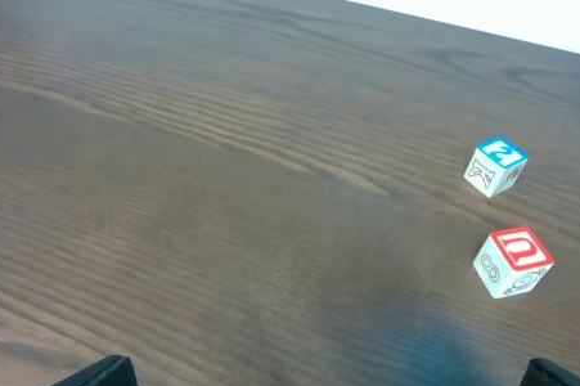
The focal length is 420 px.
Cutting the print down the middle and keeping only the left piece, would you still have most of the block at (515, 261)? No
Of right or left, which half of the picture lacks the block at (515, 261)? Left
